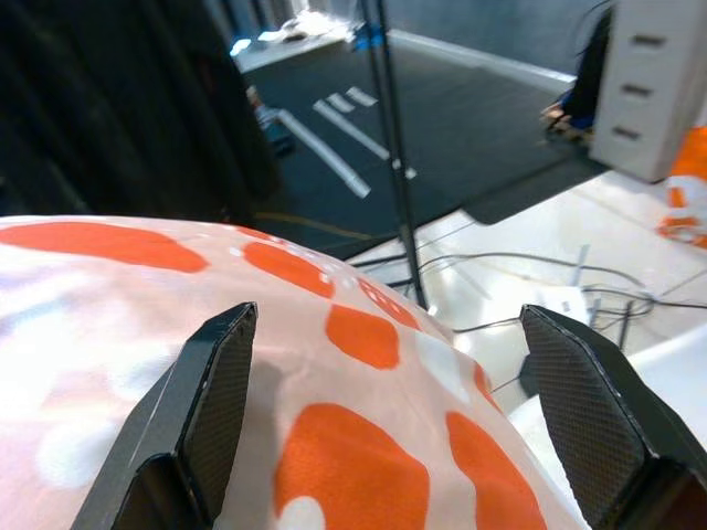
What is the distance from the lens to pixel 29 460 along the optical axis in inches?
3.40

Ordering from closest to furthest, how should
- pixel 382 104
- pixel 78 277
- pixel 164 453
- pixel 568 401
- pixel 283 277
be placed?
pixel 164 453, pixel 568 401, pixel 78 277, pixel 283 277, pixel 382 104

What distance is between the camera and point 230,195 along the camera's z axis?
35.37 inches

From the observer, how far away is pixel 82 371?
10.5cm

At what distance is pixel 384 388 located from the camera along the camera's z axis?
0.157m

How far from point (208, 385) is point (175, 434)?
0.011 meters

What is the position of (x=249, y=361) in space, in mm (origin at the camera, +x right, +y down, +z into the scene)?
(-22, 22, 99)

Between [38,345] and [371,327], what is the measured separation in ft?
0.383

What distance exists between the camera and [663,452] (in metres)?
0.065

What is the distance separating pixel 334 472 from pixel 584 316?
103.3 centimetres

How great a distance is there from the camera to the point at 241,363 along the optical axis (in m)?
0.095

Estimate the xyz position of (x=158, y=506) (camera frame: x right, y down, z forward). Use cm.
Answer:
(-2.9, 3.6, 6.7)

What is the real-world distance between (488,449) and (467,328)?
0.909m

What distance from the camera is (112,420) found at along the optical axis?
9.5 centimetres

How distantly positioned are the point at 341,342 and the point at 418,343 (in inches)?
2.02

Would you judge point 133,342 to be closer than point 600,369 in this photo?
No

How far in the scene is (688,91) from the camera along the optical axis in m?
1.110

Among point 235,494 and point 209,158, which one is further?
point 209,158

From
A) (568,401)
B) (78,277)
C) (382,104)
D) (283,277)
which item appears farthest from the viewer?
(382,104)

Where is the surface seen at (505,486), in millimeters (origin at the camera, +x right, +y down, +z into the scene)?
(51, 75, 150)

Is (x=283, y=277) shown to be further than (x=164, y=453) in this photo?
Yes

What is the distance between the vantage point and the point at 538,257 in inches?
45.19
